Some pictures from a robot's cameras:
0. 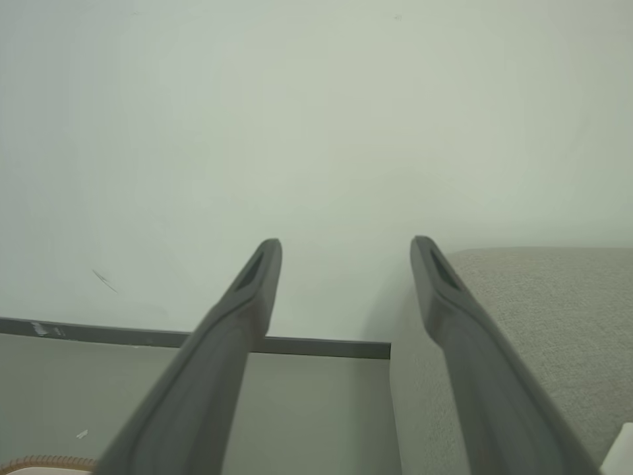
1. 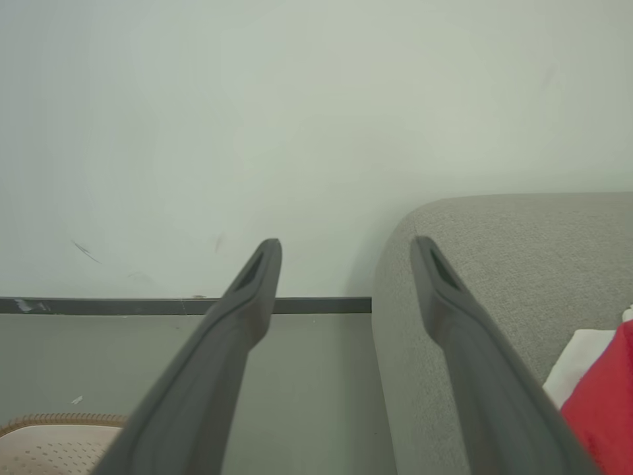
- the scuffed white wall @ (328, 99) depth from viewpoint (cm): 45.1
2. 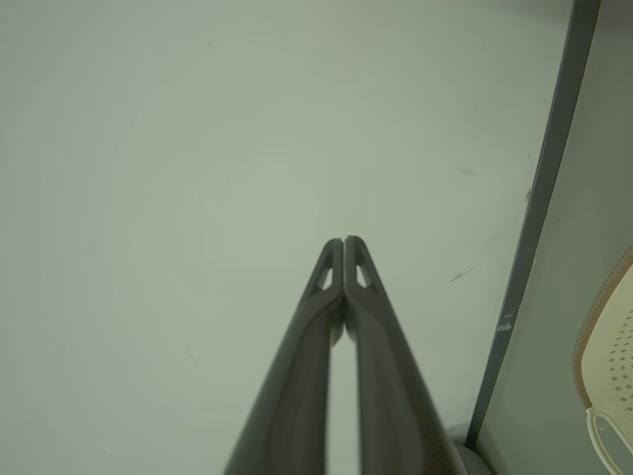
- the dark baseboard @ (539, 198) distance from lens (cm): 62.9
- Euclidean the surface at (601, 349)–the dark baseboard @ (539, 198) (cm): 32.2
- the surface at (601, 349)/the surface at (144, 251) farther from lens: surface at (144, 251)
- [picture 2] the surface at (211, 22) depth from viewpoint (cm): 44.2
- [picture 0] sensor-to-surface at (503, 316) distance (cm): 30.4
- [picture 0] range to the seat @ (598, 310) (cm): 28.8
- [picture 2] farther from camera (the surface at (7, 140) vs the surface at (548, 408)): surface at (548, 408)
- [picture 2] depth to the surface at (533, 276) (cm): 72.1
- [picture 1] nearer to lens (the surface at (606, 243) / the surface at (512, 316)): surface at (512, 316)
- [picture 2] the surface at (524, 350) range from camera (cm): 79.2
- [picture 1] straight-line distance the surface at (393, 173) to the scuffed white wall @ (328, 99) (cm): 15.1
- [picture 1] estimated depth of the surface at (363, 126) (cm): 47.3
